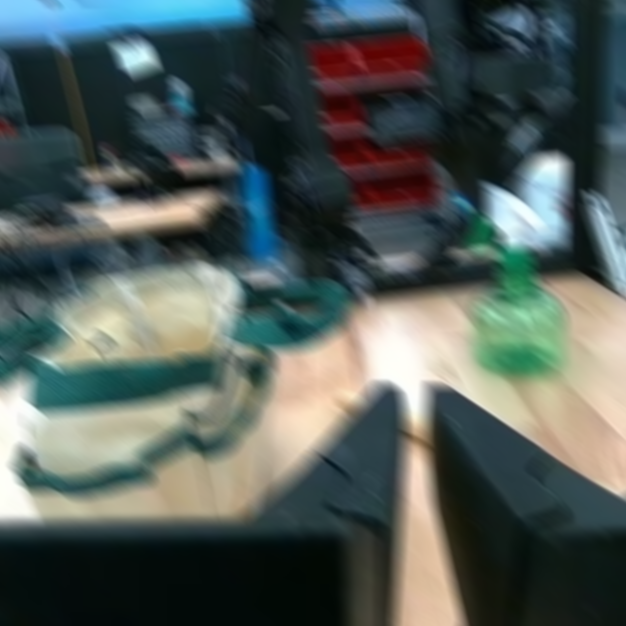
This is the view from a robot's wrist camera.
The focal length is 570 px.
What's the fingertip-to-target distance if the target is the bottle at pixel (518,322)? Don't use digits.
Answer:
four hundred eight millimetres
